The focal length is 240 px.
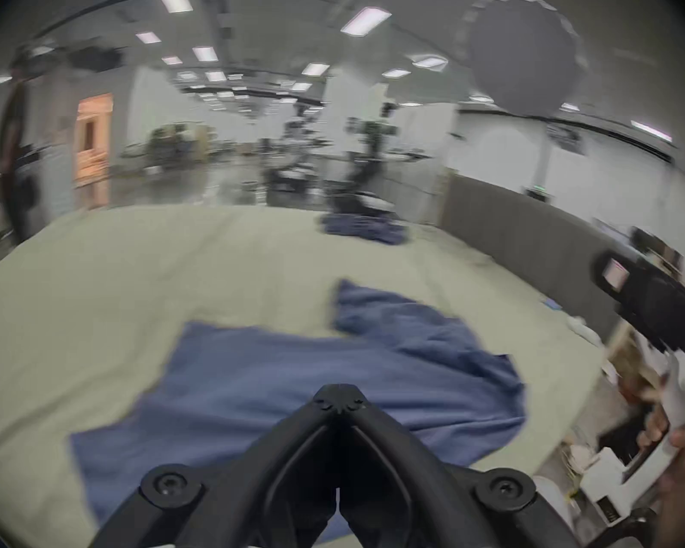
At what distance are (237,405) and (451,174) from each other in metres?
1.472

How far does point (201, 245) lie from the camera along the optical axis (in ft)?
1.809

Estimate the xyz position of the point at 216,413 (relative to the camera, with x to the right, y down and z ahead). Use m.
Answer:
(-0.126, 0.139, 0.197)

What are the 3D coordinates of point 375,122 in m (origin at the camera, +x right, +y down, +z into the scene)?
(0.381, -1.743, 2.451)

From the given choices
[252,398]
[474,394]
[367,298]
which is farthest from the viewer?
[367,298]

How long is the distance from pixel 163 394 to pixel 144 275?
0.297 metres

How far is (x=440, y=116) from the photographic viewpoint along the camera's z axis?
2.551m

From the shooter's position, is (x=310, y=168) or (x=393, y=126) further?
(x=310, y=168)

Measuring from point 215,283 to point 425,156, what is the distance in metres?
2.827

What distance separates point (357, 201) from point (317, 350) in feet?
8.216

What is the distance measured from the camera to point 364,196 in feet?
9.035

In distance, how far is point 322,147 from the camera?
394.6cm

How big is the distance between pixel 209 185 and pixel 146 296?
14.127ft

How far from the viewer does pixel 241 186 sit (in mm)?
3965

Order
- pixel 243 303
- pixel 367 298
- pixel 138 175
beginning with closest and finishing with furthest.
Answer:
1. pixel 243 303
2. pixel 367 298
3. pixel 138 175

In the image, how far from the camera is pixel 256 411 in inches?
8.62

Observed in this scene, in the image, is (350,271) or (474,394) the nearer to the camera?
(474,394)

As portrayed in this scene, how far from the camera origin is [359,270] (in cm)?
60.7

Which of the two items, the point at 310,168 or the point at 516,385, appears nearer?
the point at 516,385

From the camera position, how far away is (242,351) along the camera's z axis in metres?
0.289

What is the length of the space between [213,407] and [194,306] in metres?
0.195

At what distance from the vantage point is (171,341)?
0.880 ft

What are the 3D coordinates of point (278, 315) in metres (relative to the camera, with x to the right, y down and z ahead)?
(-0.104, 0.066, 0.381)
